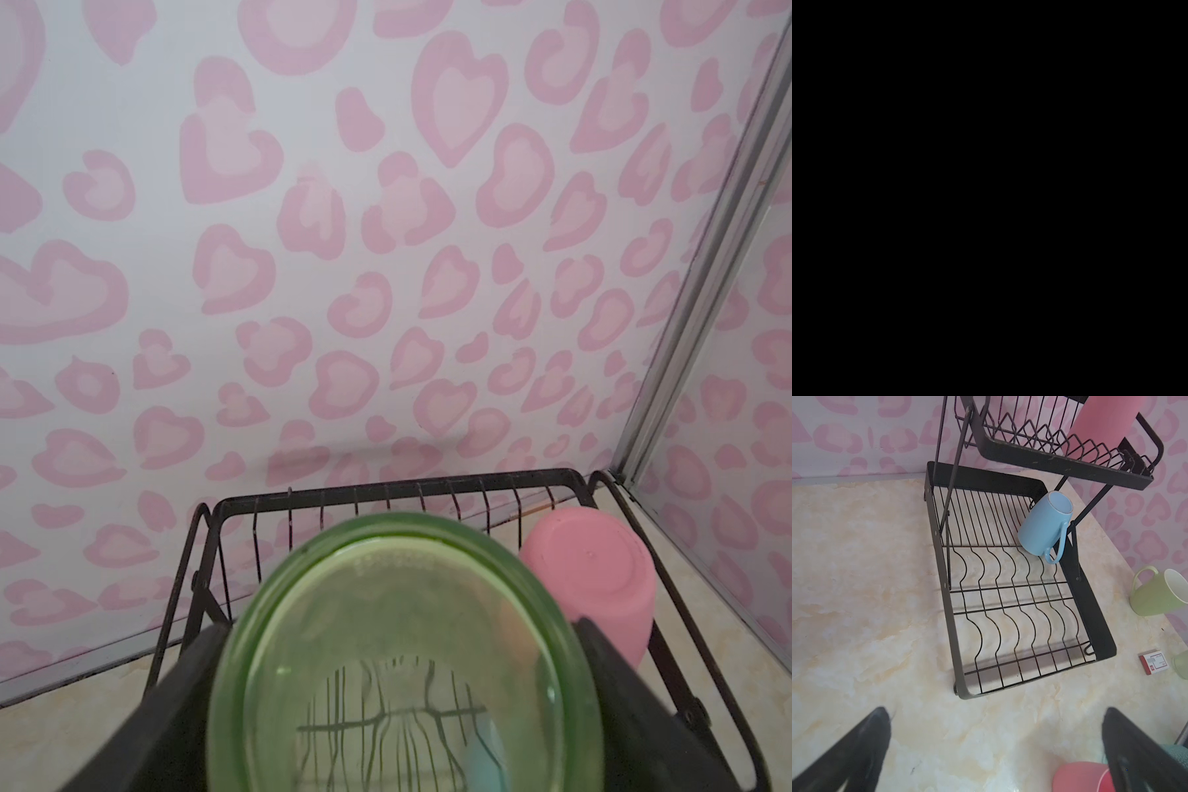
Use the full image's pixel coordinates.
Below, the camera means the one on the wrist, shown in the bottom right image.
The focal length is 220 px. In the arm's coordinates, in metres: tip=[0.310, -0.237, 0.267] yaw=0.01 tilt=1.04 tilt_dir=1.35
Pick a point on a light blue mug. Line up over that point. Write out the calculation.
Light blue mug: pixel (1045, 524)
Where the gripper would land: (927, 729)
Offset right in the picture ≈ 0.163 m
Offset up in the picture ≈ 0.316 m
Picture right, in the arm's axes = (cos(yaw), sin(yaw)) = (cos(0.01), sin(0.01)) = (1.000, 0.010)
Picture up, in the arm's axes = (-sin(yaw), cos(yaw)) = (-0.010, 1.000)
Move = offset right × picture right + offset up × picture up = 0.163 × (1.000, 0.010) + 0.316 × (-0.010, 1.000) = (0.160, 0.318) m
Goal = tip + move = (0.310, -0.237) + (0.160, 0.318) = (0.470, 0.081) m
Length of the move = √(0.160² + 0.318²) = 0.356 m
Lined up before the move (within 0.02 m)? 0.356 ≥ 0.02, so no
